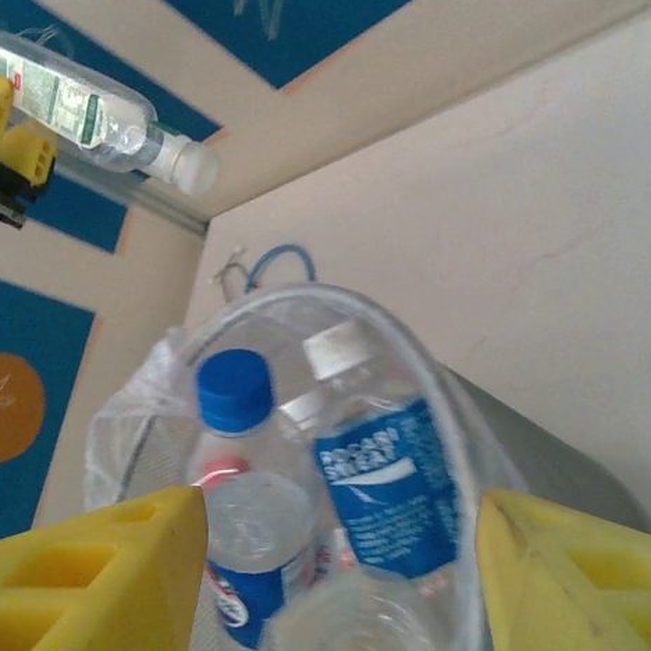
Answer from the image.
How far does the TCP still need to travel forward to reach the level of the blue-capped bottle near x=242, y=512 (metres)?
0.096m
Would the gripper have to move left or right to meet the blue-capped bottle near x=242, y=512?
left
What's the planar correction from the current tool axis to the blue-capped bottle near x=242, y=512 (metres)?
left: 0.040m / down: 0.101m
